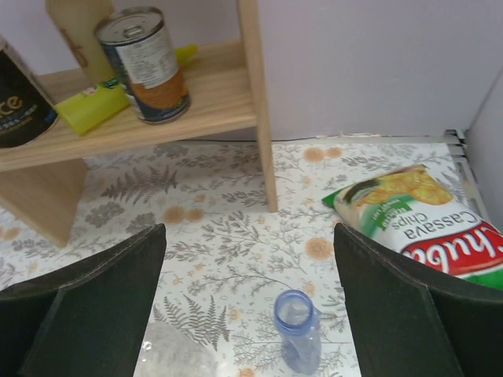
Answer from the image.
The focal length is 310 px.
### How far away from the fingertips is the slim bottle at pixel column 75, row 17?
378 mm

